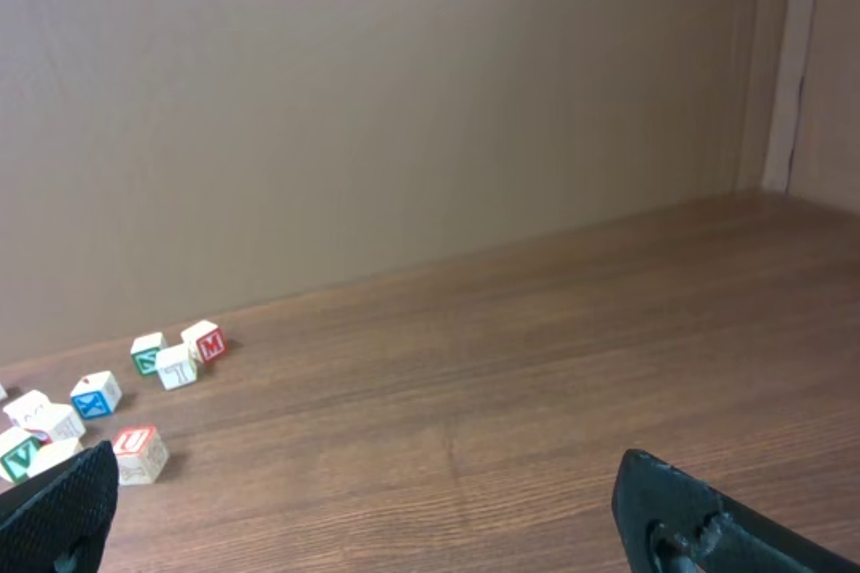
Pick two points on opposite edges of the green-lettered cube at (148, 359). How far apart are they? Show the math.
True size ≈ 4.1 cm
Edge pixels: (148, 335), (148, 374)
Apparent size = 374 − 335 = 39 px
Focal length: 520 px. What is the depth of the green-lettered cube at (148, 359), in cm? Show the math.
Distance = focal length × true size / apparent size = 520 × 4.1 / 39 = 54.7 cm
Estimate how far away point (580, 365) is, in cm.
40.7
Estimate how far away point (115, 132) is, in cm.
54.3
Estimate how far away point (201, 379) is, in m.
0.507
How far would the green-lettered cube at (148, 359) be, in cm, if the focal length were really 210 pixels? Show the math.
Distance = focal length × true size / apparent size = 210 × 4.1 / 39 = 22.1 cm
